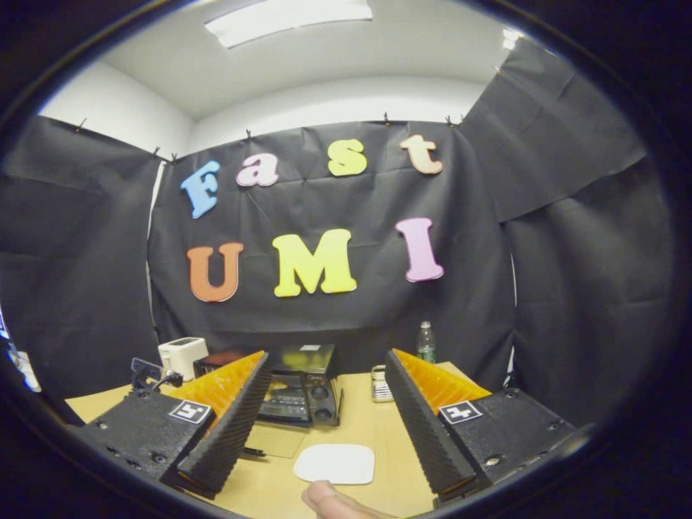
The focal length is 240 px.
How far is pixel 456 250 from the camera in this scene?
3.063 ft

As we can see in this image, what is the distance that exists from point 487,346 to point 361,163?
3.850 ft

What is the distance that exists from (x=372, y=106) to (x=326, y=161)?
1397 millimetres

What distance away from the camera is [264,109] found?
6.641 feet

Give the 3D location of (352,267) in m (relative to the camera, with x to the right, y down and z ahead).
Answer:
(0.027, 0.037, 1.007)

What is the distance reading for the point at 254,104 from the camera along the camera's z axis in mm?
2096

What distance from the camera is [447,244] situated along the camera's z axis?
0.939m

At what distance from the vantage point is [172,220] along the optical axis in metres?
1.111

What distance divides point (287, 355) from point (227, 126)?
2826mm

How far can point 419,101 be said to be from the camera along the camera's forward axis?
1846 millimetres

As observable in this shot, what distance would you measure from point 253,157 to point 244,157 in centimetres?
6.8

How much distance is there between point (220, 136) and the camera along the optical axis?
2.005 metres

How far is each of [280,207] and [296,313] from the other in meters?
0.588

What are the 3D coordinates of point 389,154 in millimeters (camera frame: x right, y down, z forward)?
(245, -641, 1133)

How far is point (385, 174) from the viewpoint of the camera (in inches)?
43.19

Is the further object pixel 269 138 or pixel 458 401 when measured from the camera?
pixel 269 138

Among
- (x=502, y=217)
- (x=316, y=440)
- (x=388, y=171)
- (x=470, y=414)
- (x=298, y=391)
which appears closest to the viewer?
(x=470, y=414)

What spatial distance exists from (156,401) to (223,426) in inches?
1.36

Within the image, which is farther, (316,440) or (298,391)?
(298,391)

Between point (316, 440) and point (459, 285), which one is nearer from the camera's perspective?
point (316, 440)

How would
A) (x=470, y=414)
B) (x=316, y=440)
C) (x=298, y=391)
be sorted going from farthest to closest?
(x=298, y=391), (x=316, y=440), (x=470, y=414)

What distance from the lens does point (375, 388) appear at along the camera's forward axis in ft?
1.827

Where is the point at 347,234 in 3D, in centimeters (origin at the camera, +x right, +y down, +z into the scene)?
(0.9, -12.8, 105.6)
